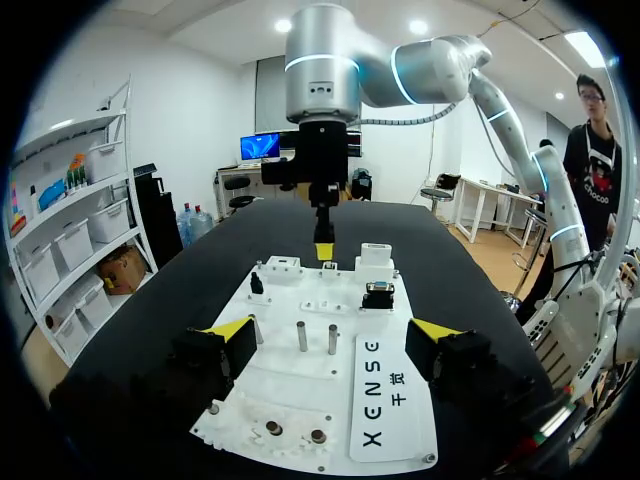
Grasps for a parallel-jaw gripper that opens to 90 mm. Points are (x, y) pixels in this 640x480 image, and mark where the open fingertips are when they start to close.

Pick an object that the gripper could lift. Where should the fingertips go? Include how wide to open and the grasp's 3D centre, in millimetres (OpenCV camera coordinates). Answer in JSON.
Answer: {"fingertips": [[260, 272], [308, 268]], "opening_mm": 81, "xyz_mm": [-76, 43, 344]}

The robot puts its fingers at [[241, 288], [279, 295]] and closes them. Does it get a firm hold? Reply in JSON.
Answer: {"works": true}

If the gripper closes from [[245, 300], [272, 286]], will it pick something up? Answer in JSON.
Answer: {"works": true}

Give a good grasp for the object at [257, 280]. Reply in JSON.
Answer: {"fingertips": [[243, 293], [273, 291]]}

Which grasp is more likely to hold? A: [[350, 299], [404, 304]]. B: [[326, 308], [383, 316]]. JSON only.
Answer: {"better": "A", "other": "slips"}

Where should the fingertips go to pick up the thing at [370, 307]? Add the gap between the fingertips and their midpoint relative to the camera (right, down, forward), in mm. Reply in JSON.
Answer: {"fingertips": [[349, 303], [404, 302]], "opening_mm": 72, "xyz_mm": [60, 75, 256]}

